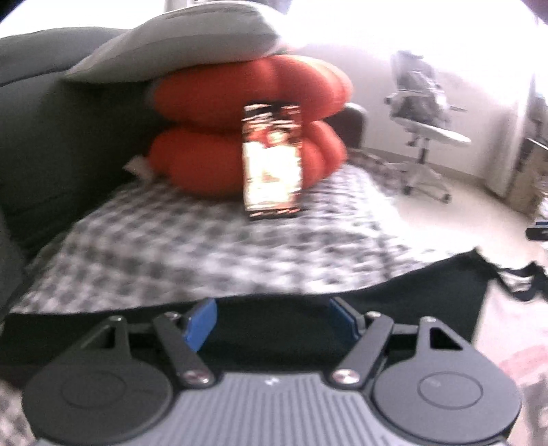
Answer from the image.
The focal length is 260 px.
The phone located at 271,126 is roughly 0.08 m across.
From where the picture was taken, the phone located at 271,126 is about 0.31 m away.
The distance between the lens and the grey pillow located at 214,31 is 0.24 m.
